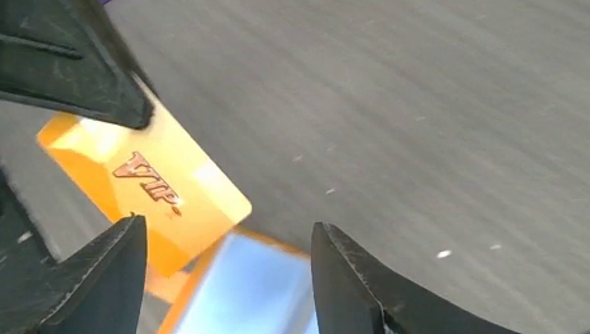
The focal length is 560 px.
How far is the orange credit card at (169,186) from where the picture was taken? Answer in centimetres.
approximately 22.7 centimetres
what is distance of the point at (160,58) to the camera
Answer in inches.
approximately 18.0 inches
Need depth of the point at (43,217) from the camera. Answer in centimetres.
approximately 40.3 centimetres
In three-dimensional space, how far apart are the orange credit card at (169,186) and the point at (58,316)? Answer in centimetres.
approximately 15.1 centimetres
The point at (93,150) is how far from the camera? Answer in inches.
approximately 8.8 inches
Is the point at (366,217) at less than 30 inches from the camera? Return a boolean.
true
